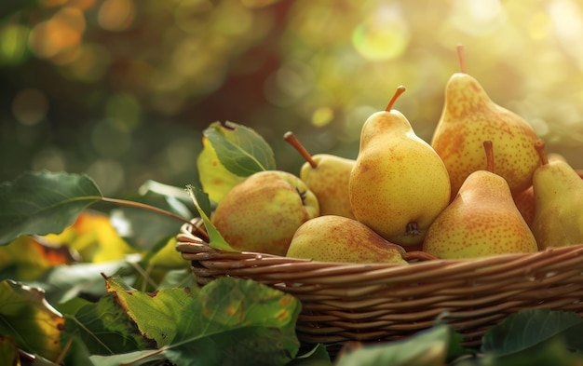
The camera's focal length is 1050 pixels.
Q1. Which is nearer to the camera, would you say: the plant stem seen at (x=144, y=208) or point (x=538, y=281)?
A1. Point (x=538, y=281)

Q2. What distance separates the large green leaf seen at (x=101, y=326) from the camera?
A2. 622 mm

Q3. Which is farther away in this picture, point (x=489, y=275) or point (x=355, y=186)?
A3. Point (x=355, y=186)

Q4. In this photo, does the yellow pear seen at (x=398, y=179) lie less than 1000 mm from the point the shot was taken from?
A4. Yes

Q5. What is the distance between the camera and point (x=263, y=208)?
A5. 663 mm

